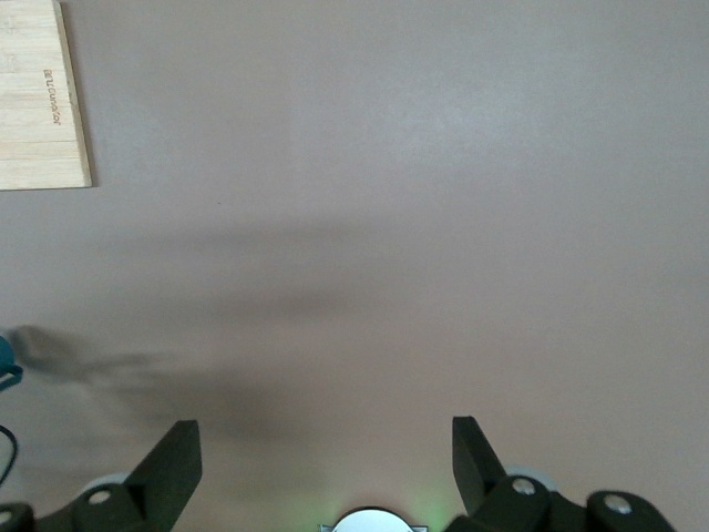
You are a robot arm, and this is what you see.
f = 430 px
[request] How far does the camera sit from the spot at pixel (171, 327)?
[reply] 66.4 centimeters
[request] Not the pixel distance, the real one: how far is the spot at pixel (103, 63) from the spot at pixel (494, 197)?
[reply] 56.2 centimeters
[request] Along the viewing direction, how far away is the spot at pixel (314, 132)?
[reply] 58.2 centimeters
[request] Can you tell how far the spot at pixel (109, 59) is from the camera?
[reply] 57.3 centimeters
